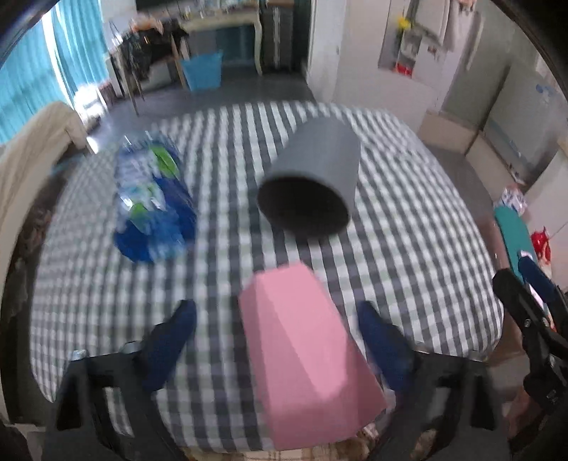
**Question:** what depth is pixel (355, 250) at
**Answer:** About 0.177 meters

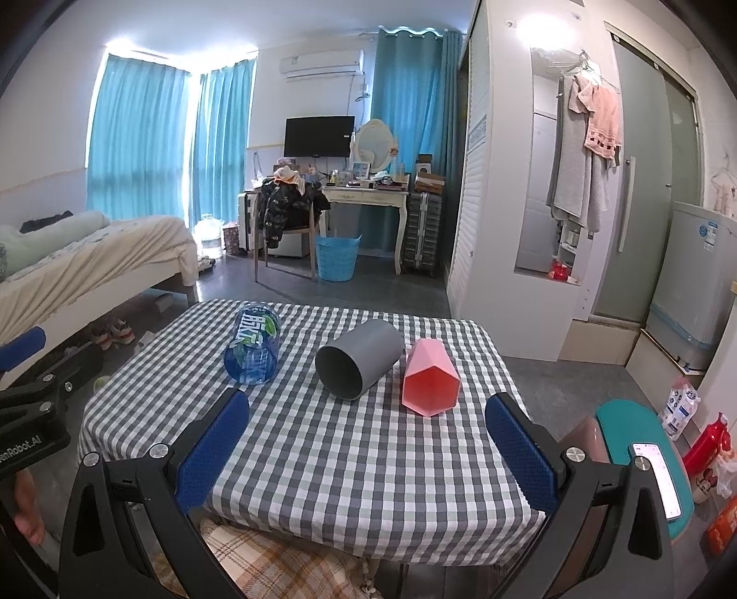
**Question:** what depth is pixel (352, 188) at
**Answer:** About 2.209 meters

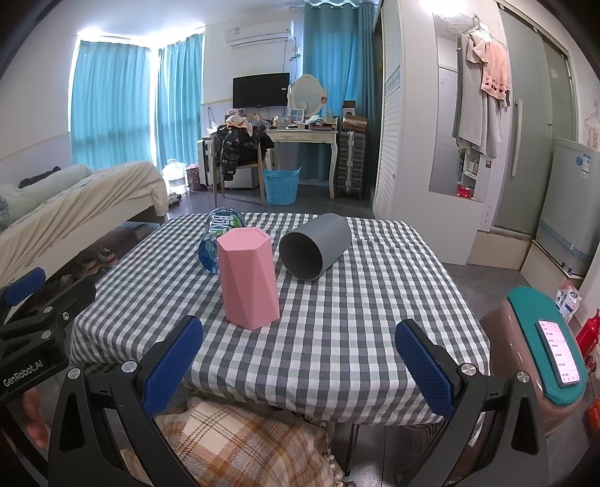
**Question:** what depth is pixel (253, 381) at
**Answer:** About 0.181 meters

